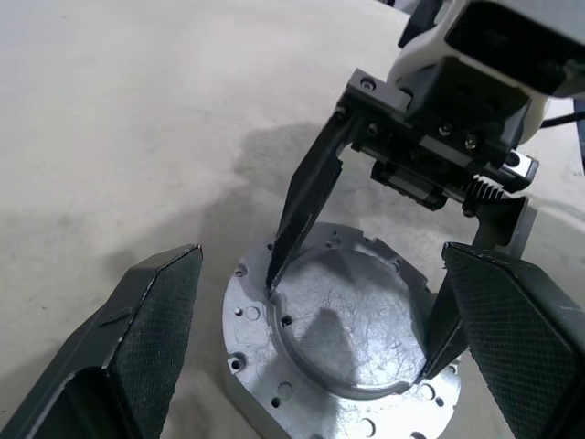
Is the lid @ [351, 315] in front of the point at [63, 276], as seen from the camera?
Yep.
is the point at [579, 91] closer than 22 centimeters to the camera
Yep.
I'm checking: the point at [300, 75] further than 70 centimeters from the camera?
Nope.
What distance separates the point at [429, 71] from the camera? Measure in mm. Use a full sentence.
From where the picture was taken, the point at [429, 71] is about 128 millimeters away.
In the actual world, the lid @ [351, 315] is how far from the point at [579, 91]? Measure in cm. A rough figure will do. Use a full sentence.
A string stretched from the lid @ [351, 315] to the point at [579, 91] would measure 10 centimeters.
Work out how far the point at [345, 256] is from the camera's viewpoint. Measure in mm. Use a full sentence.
From the viewpoint of this photo, the point at [345, 256] is 150 millimeters away.
